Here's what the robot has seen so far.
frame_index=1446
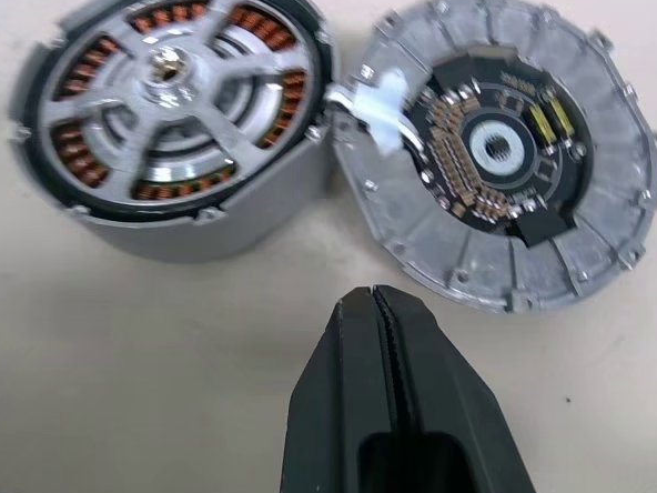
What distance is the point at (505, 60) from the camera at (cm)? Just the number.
12.7
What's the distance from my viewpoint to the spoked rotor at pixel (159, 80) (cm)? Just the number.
12.5
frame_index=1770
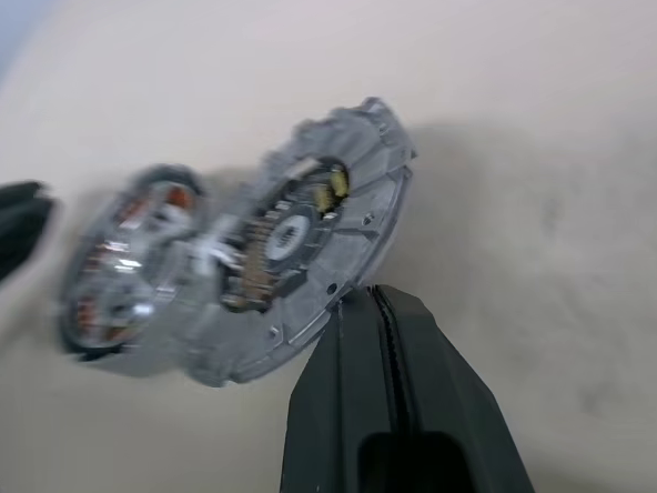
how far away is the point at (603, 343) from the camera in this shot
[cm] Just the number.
10.6
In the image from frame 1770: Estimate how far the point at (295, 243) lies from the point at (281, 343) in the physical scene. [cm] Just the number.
2.9
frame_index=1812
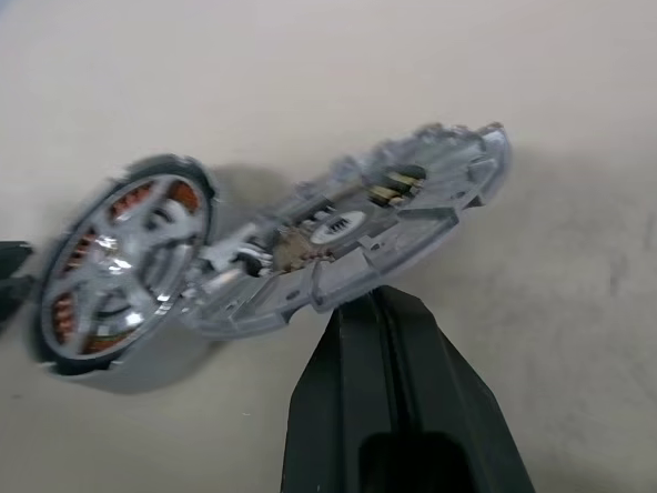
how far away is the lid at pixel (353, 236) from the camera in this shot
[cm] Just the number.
10.7
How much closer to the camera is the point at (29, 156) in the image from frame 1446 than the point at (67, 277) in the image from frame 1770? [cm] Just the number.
8.5
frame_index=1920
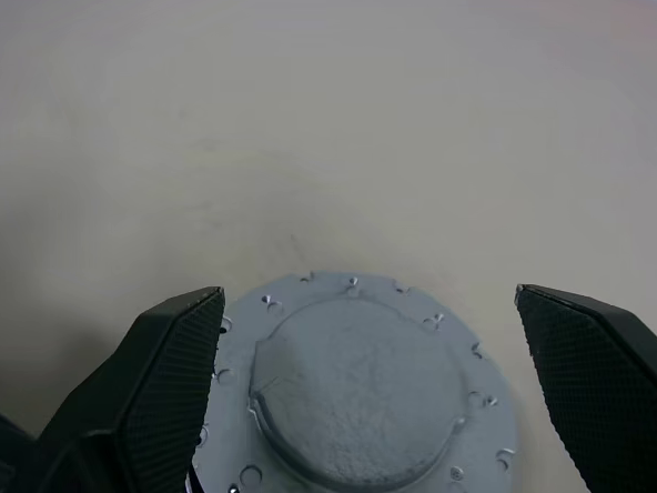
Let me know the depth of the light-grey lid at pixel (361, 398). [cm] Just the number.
11.6
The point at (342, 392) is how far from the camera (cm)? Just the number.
11.7
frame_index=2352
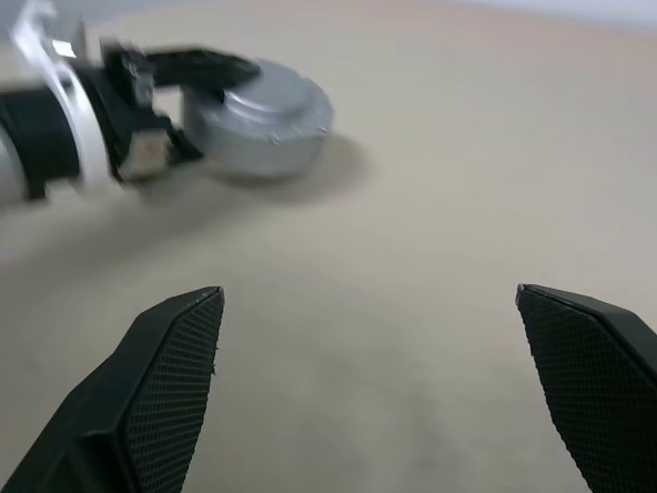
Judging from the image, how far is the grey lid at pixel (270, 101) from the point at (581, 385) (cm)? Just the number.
21.0
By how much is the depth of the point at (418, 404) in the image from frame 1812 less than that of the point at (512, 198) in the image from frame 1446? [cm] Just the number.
5.6
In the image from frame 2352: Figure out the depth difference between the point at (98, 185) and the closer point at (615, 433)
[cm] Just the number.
14.3
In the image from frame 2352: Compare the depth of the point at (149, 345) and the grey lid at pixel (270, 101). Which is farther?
grey lid at pixel (270, 101)
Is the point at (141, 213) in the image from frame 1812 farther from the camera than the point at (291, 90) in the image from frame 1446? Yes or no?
Yes.
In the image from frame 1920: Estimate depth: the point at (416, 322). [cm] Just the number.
13.6
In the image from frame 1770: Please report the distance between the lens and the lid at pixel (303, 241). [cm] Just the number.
12.5
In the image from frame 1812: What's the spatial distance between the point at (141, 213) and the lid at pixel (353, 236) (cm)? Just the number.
10.3
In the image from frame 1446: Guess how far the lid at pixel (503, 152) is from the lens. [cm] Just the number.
12.1
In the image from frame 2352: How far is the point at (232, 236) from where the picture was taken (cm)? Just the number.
25.3
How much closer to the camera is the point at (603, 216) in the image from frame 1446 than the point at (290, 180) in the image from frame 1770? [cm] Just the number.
2.2
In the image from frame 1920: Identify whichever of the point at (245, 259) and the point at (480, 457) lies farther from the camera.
point at (245, 259)
